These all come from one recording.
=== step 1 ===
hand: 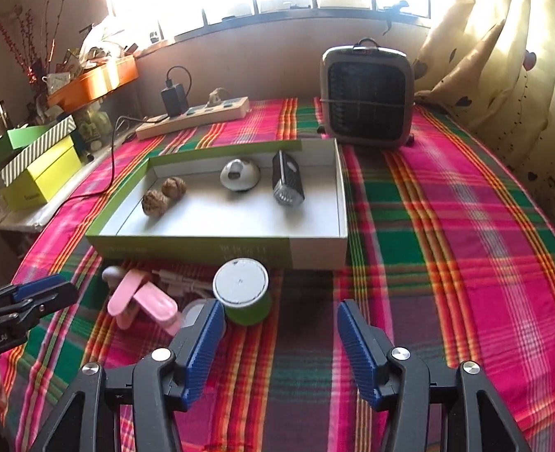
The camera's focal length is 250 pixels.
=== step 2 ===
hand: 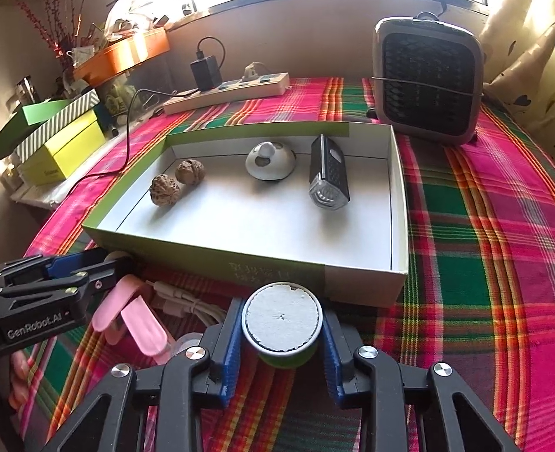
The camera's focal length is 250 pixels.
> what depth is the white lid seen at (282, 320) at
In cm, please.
Roughly 9.8 cm
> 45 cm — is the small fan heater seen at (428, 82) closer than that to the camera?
Yes
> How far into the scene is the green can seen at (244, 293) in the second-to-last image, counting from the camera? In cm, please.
Roughly 14.1 cm
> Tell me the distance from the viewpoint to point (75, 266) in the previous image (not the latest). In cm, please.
Roughly 22.1 cm
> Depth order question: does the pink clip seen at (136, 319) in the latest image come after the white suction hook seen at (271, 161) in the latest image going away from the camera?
No
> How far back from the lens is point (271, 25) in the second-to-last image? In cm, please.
Roughly 46.0 cm
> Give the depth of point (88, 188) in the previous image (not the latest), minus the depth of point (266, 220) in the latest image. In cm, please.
17.5 cm
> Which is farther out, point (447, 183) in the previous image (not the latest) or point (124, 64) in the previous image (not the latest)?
Point (124, 64) in the previous image (not the latest)
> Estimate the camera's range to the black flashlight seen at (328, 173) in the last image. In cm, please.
Roughly 16.4 cm
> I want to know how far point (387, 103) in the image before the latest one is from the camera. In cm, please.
Roughly 25.4 cm
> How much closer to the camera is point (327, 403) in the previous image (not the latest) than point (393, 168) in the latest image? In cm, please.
5.8 cm
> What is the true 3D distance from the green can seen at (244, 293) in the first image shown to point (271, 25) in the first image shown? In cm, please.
Roughly 60.2 cm
